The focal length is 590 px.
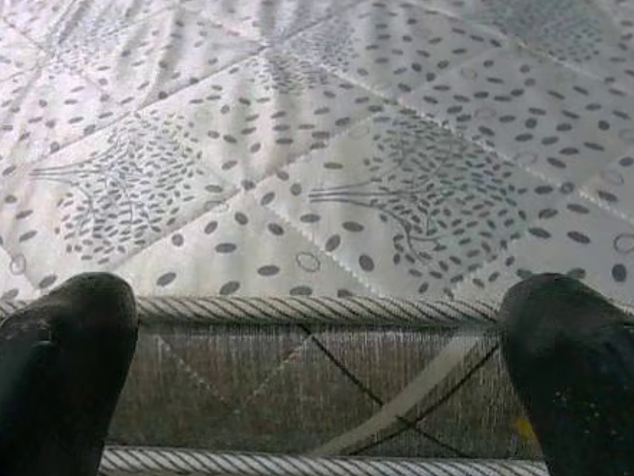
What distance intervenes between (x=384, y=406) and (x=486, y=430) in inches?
1.63

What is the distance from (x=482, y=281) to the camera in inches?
8.82

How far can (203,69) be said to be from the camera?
0.351 metres

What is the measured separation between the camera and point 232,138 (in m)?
0.298

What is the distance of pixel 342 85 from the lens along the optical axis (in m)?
0.326

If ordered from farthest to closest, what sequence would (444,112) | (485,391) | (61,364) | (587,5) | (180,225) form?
(587,5) → (444,112) → (180,225) → (485,391) → (61,364)

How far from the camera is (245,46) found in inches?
14.48

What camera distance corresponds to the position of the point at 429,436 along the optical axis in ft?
0.752

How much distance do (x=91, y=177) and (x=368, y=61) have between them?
16.8 centimetres

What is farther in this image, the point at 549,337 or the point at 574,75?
the point at 574,75

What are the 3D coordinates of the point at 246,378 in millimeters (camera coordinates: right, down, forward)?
(-28, 55, 224)

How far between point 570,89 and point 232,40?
200 millimetres

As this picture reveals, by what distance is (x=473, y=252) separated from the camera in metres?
0.234

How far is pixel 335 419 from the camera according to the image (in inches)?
8.92

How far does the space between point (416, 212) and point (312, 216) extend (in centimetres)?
4.4

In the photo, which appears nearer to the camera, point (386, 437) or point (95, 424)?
point (95, 424)

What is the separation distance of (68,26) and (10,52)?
4.3 centimetres

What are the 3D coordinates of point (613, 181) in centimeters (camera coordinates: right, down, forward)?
(12.8, -2.4, 26.2)

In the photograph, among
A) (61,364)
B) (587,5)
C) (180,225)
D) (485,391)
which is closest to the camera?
(61,364)

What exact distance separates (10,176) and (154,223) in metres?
0.095

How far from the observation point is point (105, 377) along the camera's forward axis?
8.6 cm

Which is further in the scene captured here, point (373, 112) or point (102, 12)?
point (102, 12)

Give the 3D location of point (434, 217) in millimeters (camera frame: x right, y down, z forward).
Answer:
(49, -8, 248)
